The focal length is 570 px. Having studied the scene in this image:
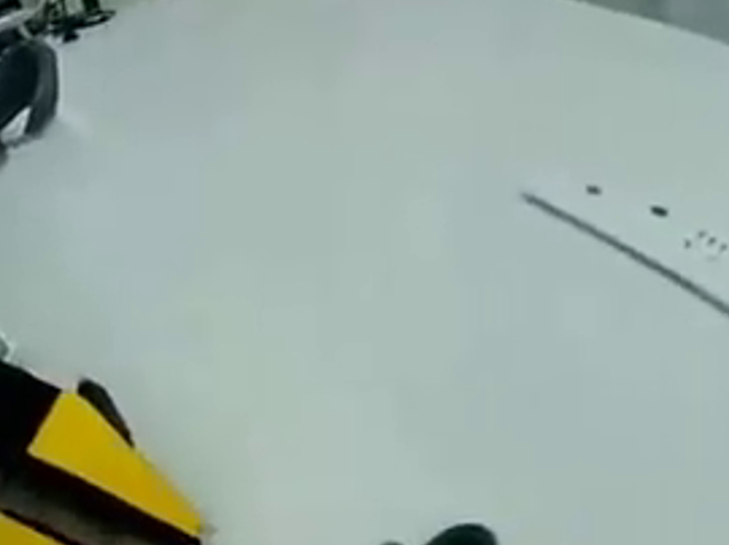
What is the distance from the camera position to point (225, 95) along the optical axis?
0.455 metres

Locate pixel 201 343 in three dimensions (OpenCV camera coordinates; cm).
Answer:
(-6.0, 2.6, 20.2)

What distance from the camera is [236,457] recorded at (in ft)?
0.522

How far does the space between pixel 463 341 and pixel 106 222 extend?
20.7 cm

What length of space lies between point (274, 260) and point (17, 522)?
0.158 metres

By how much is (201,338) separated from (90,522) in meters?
0.082

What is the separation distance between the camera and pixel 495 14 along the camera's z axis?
685 millimetres

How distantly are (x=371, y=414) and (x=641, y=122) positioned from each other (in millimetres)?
310

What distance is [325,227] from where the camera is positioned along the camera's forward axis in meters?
0.262

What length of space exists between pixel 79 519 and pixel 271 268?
0.424ft

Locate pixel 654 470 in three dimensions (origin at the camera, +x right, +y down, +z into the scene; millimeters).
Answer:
(87, 54, 144)

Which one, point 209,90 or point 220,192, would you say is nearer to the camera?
point 220,192

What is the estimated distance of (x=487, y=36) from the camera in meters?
0.569

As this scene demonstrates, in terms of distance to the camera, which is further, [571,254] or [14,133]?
[14,133]

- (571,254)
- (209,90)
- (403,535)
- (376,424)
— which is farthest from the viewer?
(209,90)

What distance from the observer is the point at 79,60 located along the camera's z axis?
76.3cm

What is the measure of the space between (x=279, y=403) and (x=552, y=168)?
20.5 cm

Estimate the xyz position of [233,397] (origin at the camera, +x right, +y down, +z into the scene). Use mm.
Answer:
(-43, 41, 179)

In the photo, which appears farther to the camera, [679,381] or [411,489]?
[679,381]

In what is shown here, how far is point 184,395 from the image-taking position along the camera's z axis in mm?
181

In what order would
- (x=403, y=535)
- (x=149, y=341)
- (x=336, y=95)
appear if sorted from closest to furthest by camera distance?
(x=403, y=535) < (x=149, y=341) < (x=336, y=95)

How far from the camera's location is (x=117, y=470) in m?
0.121

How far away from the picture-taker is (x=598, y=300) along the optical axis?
0.207 metres
